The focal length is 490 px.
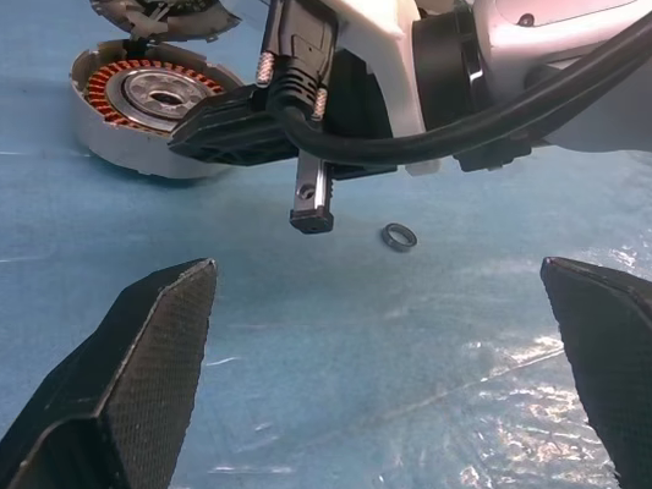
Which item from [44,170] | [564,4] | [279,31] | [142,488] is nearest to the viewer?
[142,488]

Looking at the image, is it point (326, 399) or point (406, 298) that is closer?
point (326, 399)

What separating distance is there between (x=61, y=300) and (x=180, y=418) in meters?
0.127

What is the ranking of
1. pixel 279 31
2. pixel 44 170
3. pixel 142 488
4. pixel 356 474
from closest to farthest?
pixel 142 488
pixel 279 31
pixel 356 474
pixel 44 170

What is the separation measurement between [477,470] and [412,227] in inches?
5.62

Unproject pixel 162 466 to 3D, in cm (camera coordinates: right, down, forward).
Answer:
(-2.5, 3.4, 7.4)

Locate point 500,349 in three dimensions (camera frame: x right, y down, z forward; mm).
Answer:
(89, 53, 244)

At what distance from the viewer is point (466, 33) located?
0.151 meters

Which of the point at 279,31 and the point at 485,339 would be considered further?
the point at 485,339

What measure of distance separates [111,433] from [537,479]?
0.190 m

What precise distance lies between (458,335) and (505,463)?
2.50 inches

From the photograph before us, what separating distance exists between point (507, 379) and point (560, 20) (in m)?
0.161

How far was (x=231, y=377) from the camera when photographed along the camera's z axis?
7.28 inches

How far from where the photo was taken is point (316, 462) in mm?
173

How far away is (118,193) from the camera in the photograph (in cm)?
23.4

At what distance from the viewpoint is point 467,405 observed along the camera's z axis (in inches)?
8.36

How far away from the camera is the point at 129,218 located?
225 millimetres

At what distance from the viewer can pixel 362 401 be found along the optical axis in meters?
0.197

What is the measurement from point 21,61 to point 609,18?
0.313 meters

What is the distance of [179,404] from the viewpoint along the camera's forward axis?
0.271 feet

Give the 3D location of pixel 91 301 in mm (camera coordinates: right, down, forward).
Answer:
(-92, 22, 188)

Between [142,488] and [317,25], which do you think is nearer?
[142,488]

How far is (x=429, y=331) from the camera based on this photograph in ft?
0.781
